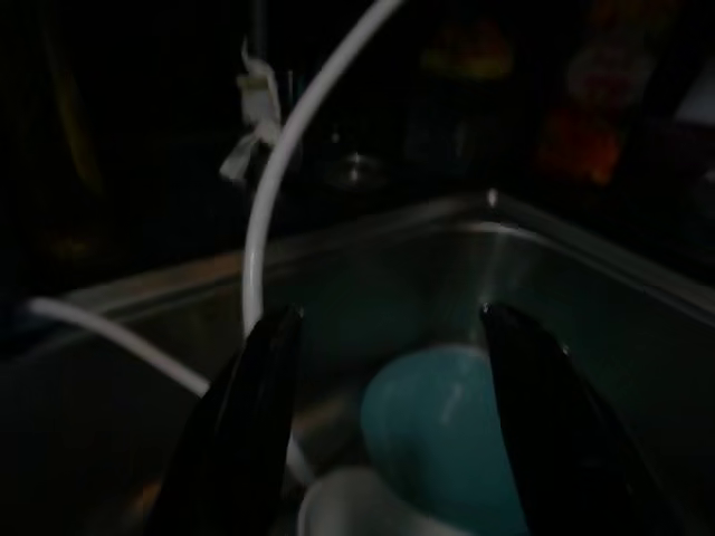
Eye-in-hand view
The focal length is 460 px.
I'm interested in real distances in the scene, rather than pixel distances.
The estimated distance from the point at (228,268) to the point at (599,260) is 0.336 metres.
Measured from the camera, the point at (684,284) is 0.375 metres away.
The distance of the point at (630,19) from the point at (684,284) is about 0.249 metres.
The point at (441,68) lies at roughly 0.449 metres from the camera.
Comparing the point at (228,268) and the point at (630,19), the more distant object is the point at (630,19).
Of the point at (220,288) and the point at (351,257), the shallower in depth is the point at (220,288).
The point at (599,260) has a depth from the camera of 0.428 metres.
